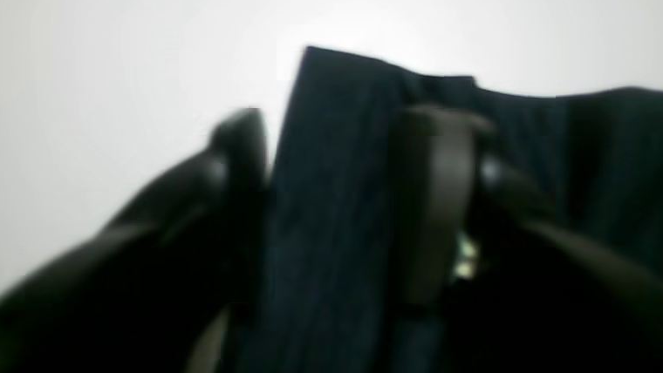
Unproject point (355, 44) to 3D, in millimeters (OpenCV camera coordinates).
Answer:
(6, -37, 123)

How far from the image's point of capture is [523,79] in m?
0.117

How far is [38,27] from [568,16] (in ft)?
0.467

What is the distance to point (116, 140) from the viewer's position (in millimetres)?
126

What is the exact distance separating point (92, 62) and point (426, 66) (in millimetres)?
90

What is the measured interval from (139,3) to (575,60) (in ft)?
0.381

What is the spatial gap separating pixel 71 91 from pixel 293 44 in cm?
6.2

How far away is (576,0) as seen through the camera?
0.118m

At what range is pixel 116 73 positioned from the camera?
5.05 inches

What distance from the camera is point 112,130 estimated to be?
0.126m

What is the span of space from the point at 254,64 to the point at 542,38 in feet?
0.244

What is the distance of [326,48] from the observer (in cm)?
12.3

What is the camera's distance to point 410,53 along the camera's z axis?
12.1 centimetres

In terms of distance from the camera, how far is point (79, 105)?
128 mm

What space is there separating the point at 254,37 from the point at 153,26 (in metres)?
0.028

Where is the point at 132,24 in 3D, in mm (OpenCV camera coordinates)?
(-54, -44, 130)

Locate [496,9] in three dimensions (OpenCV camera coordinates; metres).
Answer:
(0.043, -0.046, 0.120)

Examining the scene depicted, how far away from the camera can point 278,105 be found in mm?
122
